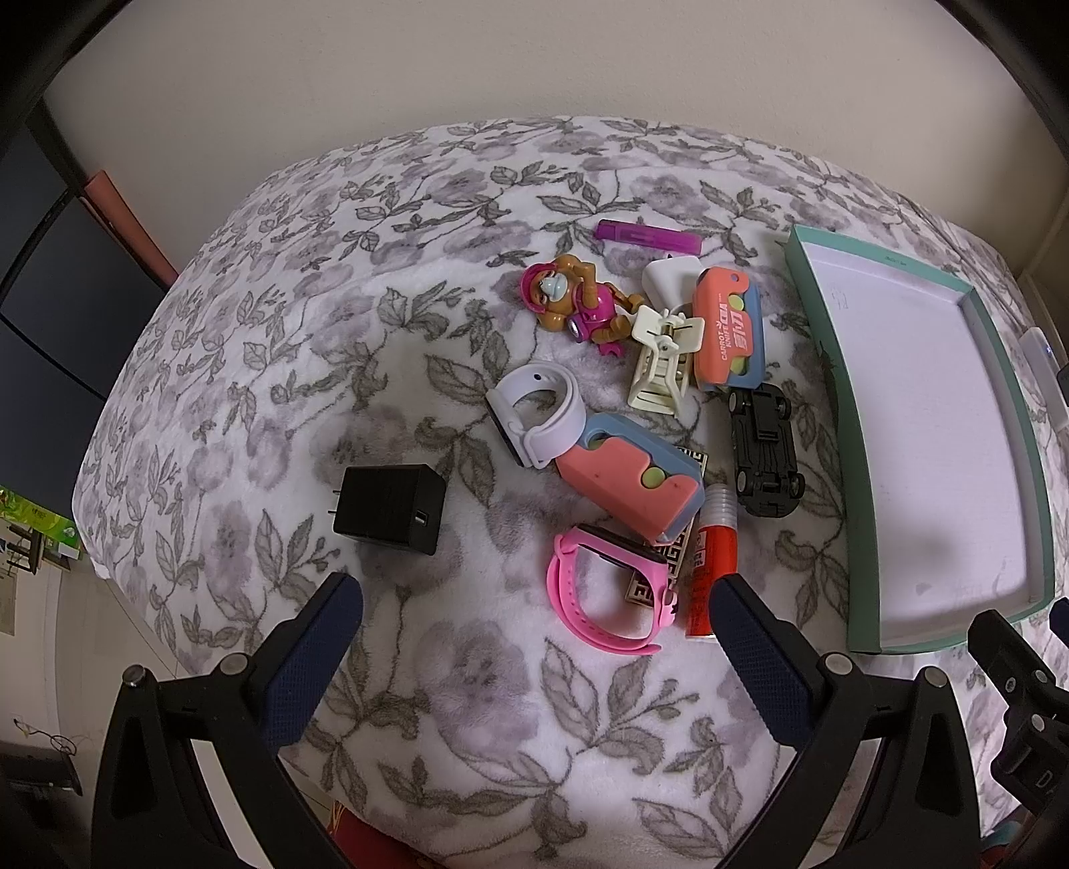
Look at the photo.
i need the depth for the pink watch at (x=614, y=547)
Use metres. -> 0.167m
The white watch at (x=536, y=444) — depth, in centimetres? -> 19.0cm
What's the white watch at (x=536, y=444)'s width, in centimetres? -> 4.3cm
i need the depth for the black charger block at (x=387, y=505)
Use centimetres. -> 19.2cm
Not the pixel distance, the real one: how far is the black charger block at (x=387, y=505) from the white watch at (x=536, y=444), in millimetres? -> 78mm
